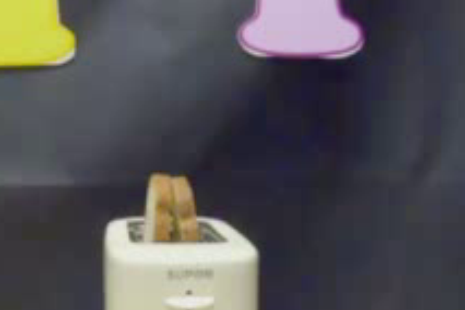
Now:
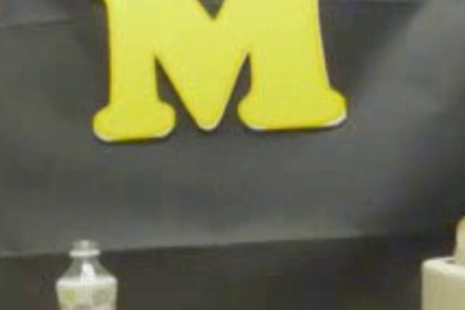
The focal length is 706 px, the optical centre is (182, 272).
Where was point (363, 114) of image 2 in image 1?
[94, 54]
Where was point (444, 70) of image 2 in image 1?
[192, 10]
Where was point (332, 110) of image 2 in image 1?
[60, 48]
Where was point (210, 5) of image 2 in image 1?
out of view
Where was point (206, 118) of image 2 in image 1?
out of view
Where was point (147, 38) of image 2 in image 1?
out of view
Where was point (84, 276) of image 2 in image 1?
out of view
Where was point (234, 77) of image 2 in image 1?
out of view
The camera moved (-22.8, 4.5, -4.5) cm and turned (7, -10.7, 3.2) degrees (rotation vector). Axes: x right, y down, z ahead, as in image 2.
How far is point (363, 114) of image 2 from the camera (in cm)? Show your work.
Same point in image 1: (94, 54)
Lens distortion: too large to triangulate
Depth by eye ≈ 96.3 cm
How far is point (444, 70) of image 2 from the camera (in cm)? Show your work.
Same point in image 1: (192, 10)
Lens distortion: too large to triangulate
Depth by eye ≈ 94.9 cm
